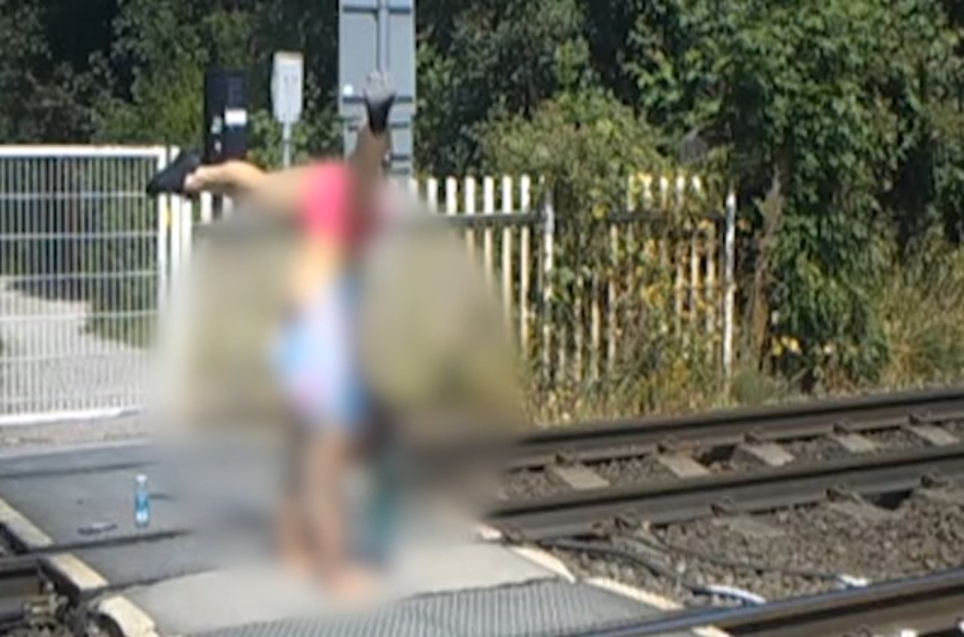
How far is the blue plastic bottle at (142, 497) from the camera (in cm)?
862.5
